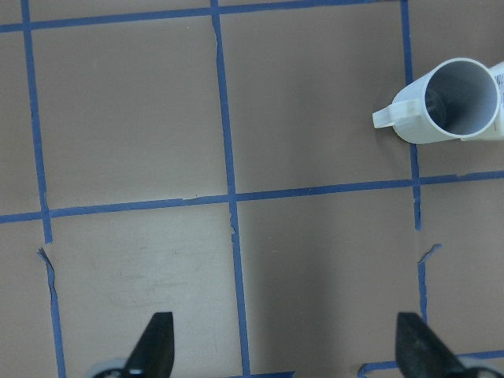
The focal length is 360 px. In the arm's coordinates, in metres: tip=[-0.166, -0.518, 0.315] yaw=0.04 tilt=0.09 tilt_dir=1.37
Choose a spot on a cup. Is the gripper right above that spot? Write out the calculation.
Cup: pixel (452, 102)
Where the gripper would land: (259, 229)
Offset right in the picture ~ 0.240 m
Offset up in the picture ~ 0.157 m
Picture right, in the arm's axes = (cos(yaw), sin(yaw)) = (cos(0.04), sin(0.04)) = (0.999, 0.040)
Picture up, in the arm's axes = (-sin(yaw), cos(yaw)) = (-0.040, 0.999)
Move = offset right * picture right + offset up * picture up = 0.240 * (0.999, 0.040) + 0.157 * (-0.040, 0.999) = (0.233, 0.166) m
New position = tip + move = (-0.166, -0.518) + (0.233, 0.166) = (0.067, -0.352) m
Length of the move = sqrt(0.233**2 + 0.166**2) = 0.286 m
Lined up (within 0.02 m)? 0.286 >= 0.02, so no
